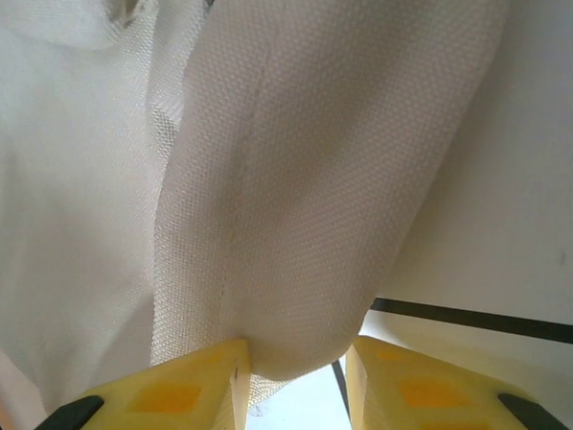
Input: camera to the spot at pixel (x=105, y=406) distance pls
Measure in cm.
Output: 6.1 centimeters.
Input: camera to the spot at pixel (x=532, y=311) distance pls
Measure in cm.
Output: 6.9 centimeters.
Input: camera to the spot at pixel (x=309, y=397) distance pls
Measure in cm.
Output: 13.4 centimeters.
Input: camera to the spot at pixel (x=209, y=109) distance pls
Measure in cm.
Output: 7.5 centimeters.
